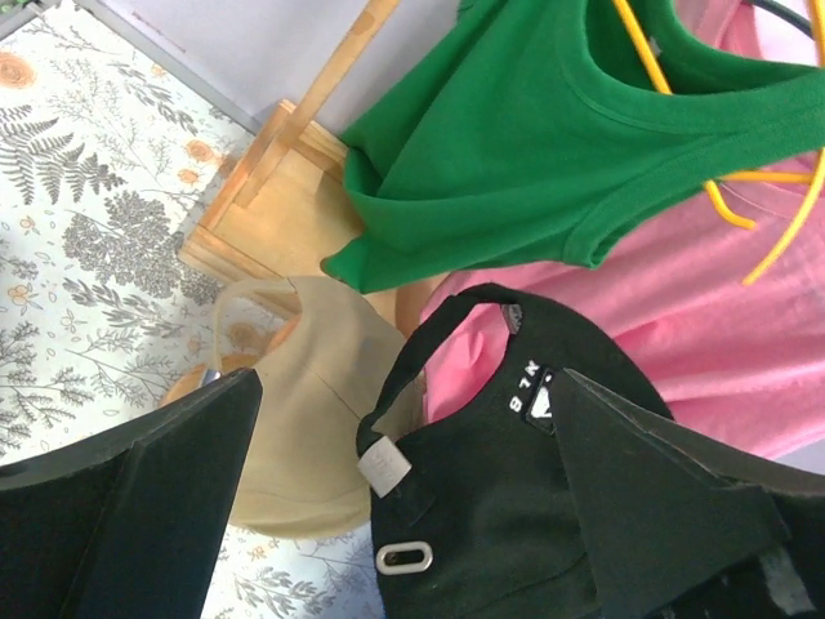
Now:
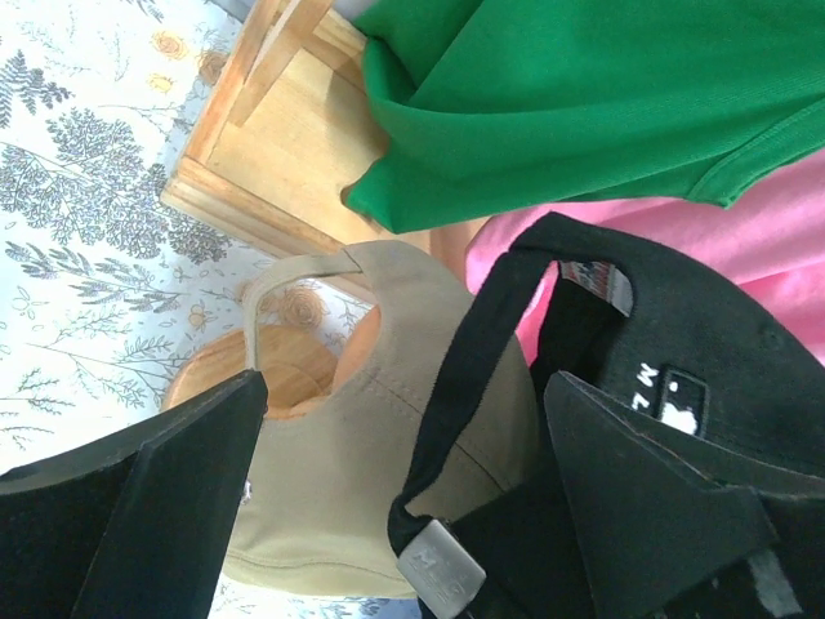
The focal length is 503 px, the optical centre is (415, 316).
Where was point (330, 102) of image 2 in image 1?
[319, 194]
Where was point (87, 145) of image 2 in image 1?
[130, 216]
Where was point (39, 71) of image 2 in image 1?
[105, 166]
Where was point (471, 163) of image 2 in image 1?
[415, 237]
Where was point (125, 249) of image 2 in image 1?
[147, 290]
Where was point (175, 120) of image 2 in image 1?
[196, 202]
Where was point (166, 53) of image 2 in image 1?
[196, 156]
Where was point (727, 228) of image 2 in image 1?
[608, 288]
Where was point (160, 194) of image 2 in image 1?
[178, 252]
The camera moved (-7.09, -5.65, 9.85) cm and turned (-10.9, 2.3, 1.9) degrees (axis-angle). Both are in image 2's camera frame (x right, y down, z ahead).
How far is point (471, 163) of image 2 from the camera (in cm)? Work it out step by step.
Same point in image 1: (415, 237)
Lens distortion: small
Without the rotation = (415, 237) rotated by (10.9, -2.3, -1.9) degrees = (390, 135)
Parallax in x = 390 − 471 = -81 px
Pixels from centre = 390 − 415 = -25 px
Depth = (focal length × move right − pixels from centre × move ahead) / parallax = (503 × (-7.09) − (-25) × 9.85) / (-81) = (-3566.27 − (-246.25)) / (-81) = -3320.02 / (-81) = 41.0 cm
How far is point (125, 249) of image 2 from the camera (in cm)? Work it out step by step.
Same point in image 1: (147, 290)
Lens distortion: small
Without the rotation = (147, 290) rotated by (10.9, -2.3, -1.9) degrees = (110, 200)
Parallax in y = 200 − 249 = -49 px
Pixels from centre = 200 − 316 = -116 px
Depth = (focal length × move down − pixels from centre × move ahead) / parallax = (503 × (-5.65) − (-116) × 9.85) / (-49) = (-2841.95 − (-1142.6)) / (-49) = -1699.35 / (-49) = 34.7 cm
